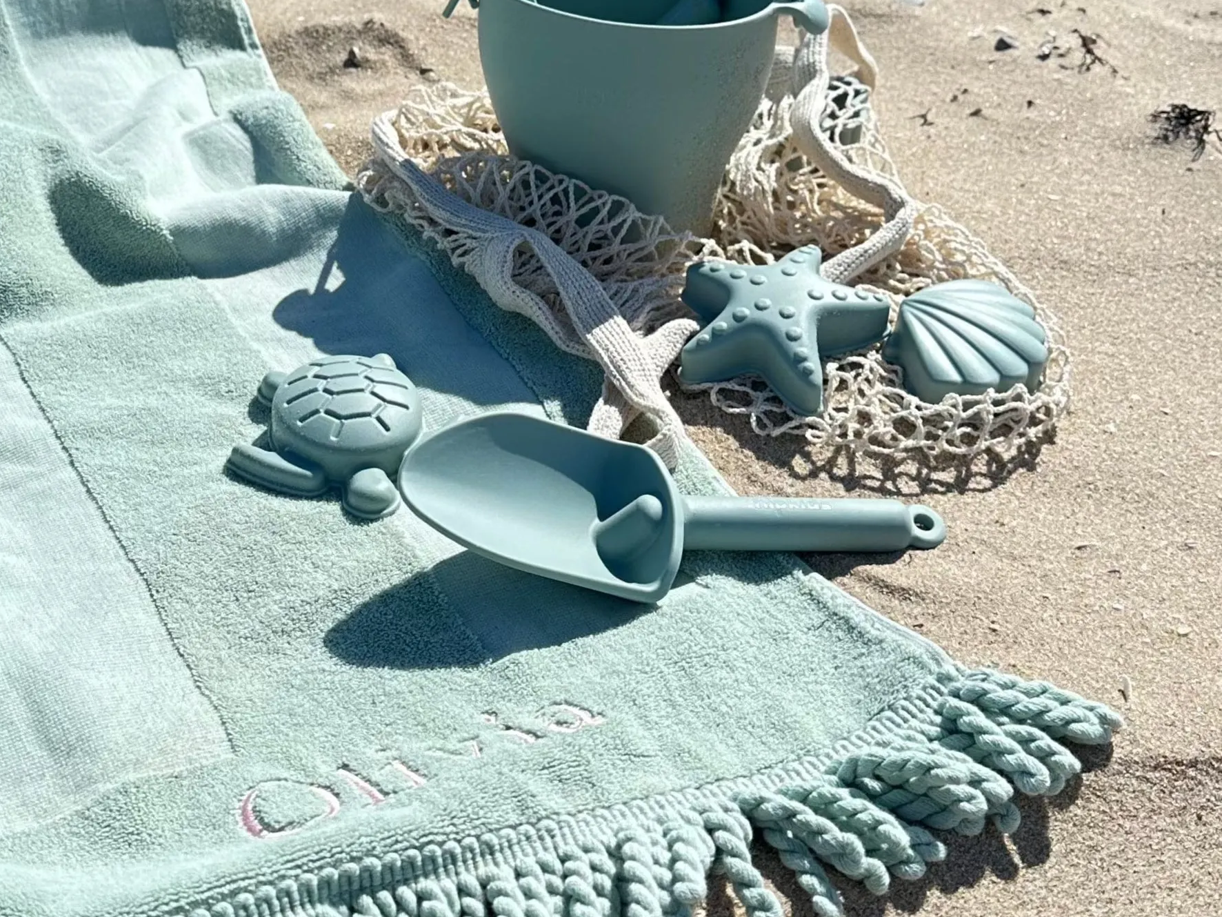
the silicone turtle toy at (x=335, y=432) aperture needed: 3.3 inches
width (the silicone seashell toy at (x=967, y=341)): 2.8 inches
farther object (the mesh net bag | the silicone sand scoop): the mesh net bag
